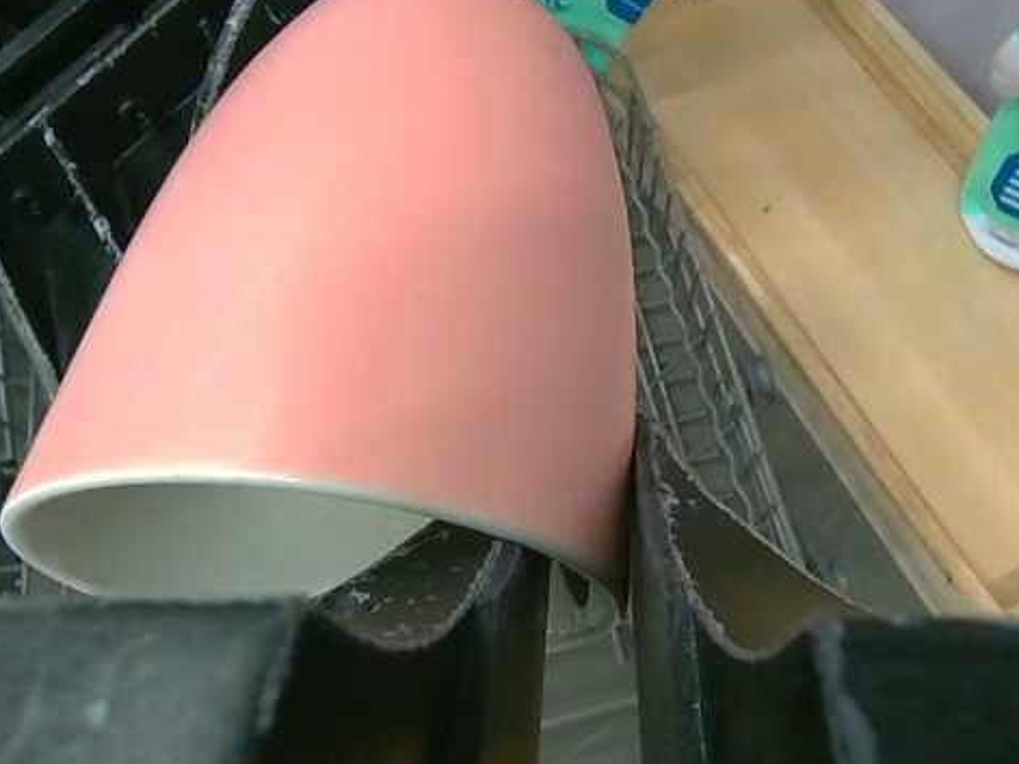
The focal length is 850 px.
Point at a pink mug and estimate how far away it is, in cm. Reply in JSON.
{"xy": [360, 338], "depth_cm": 9.9}
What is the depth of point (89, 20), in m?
0.175
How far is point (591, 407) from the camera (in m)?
0.116
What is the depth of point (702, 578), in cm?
8.2
